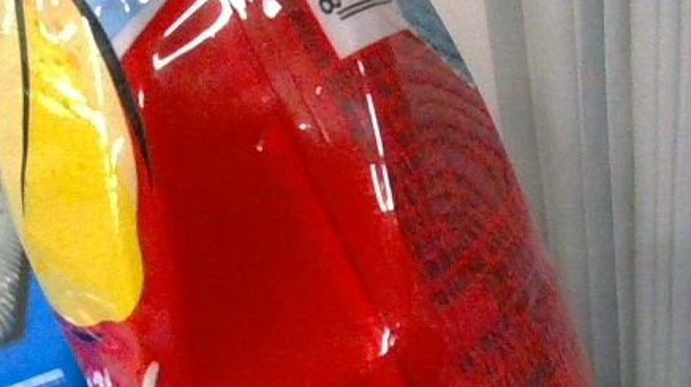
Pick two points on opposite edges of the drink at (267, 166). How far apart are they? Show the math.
True size ≈ 5.2 cm
Opposite edges: (40, 283), (466, 66)
Size in the image = √((466 - 40)² + (283 - 66)²) = 478 px
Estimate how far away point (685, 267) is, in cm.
49.5
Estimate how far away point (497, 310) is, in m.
0.063
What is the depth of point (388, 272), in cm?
6.0
